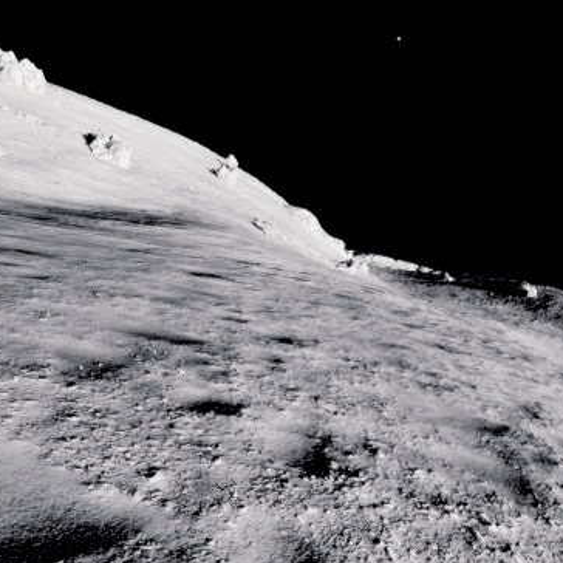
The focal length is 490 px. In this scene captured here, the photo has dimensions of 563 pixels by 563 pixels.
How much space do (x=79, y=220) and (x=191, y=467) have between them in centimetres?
2094

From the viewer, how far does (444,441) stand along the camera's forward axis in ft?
17.9

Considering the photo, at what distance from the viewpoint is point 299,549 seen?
270 cm

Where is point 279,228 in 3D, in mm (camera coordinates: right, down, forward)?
(-735, -7113, 71740)

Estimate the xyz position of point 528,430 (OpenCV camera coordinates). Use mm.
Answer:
(3304, 2074, 7062)

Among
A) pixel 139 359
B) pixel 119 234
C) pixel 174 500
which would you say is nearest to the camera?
pixel 174 500

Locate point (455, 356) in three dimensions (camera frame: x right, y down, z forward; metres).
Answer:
(3.88, 1.78, 11.80)

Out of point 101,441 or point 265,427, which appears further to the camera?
point 265,427

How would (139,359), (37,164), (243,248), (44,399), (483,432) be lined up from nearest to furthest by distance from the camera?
(44,399) → (139,359) → (483,432) → (243,248) → (37,164)

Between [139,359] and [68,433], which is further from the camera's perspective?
[139,359]

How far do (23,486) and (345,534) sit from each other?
6.44 feet

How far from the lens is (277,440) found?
4.11 m

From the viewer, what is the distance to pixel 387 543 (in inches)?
121

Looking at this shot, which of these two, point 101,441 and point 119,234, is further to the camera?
point 119,234

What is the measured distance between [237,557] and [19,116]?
65.9 metres

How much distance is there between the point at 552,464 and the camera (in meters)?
5.83

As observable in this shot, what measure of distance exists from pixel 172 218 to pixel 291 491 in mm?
39086

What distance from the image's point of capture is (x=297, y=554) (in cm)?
266

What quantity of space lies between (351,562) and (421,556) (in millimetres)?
574

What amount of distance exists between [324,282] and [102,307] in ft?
43.5

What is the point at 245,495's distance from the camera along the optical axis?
3078 millimetres

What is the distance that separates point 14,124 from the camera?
5455 cm

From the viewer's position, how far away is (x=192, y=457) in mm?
3352
